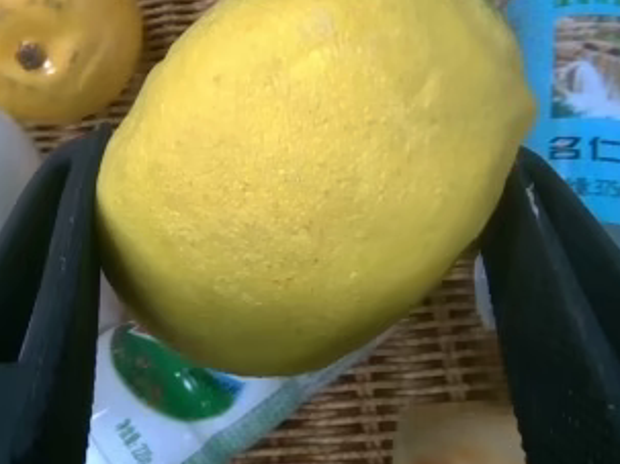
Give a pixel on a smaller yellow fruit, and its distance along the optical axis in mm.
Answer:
[35, 13], 201 mm

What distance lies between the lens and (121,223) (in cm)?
10.7

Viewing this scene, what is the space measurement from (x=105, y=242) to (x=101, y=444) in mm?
81

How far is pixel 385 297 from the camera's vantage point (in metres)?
0.11

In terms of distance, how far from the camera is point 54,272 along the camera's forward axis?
0.318 feet

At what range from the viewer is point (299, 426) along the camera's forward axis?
22.1 centimetres

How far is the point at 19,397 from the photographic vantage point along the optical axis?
80 millimetres

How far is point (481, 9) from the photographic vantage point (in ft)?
0.35

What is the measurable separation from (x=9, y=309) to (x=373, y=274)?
0.182 feet

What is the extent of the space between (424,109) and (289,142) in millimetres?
20

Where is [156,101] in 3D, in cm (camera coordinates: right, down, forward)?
(-2.5, -2.1, 10.5)

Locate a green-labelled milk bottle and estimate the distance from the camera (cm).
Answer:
(185, 405), 17.3 cm

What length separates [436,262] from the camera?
108 mm

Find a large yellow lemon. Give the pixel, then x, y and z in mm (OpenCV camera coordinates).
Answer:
(305, 162), at (-1, -10, 97)

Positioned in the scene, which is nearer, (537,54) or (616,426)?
(616,426)

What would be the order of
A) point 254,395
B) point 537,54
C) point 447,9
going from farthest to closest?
point 537,54 → point 254,395 → point 447,9

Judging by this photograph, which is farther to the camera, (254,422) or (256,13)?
(254,422)

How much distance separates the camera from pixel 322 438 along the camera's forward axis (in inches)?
8.62

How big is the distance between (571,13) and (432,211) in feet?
0.43

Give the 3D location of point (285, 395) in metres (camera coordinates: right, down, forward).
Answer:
(-0.007, 0.045, 0.186)
